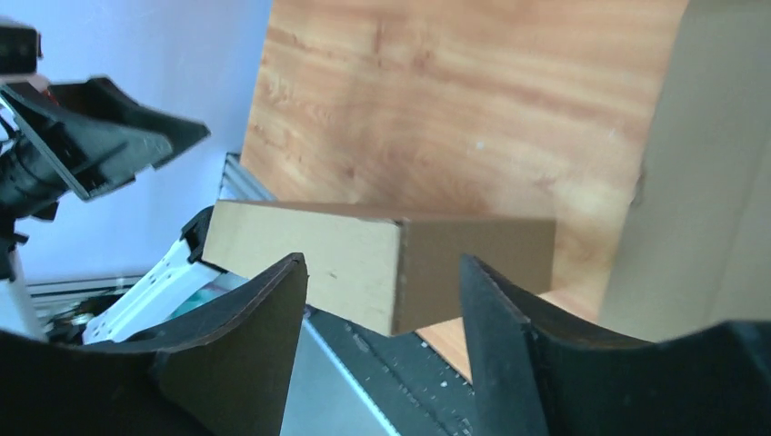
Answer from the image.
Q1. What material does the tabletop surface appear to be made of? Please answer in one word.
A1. Wood

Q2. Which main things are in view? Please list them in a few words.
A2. Brown box, black gripper fingers, tabletop, another robotic gripper, large flat brown object

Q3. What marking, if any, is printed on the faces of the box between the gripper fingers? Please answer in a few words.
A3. None visible; the faces are plain

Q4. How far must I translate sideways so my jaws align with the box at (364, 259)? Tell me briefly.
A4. About 0.004 meters to the left.

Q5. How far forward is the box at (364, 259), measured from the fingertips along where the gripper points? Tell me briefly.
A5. 0.037 meters.

